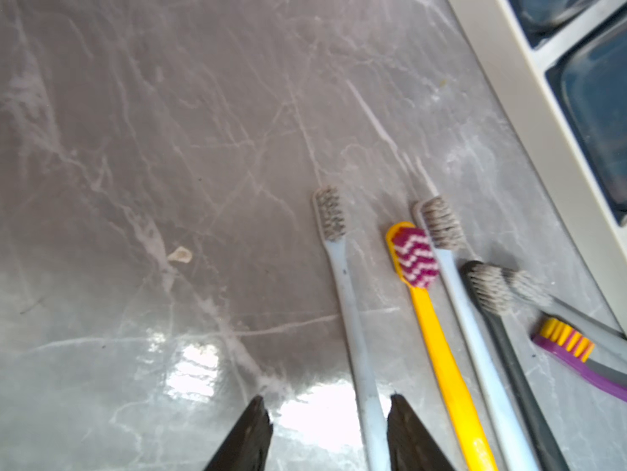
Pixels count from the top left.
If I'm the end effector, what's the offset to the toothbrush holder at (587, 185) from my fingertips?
11 centimeters right, then 6 centimeters up, then 5 centimeters forward
